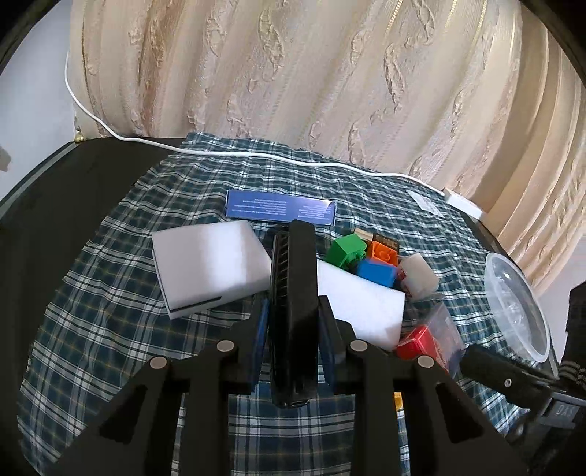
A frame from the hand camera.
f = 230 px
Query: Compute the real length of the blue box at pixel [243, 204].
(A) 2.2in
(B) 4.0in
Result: B
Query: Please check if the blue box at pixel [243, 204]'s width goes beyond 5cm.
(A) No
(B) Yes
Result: A
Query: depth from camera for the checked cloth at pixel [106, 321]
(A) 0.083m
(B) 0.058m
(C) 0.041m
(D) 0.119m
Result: D
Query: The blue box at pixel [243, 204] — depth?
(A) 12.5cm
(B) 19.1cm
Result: B
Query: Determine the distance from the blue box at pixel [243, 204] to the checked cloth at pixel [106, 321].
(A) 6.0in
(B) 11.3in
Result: A
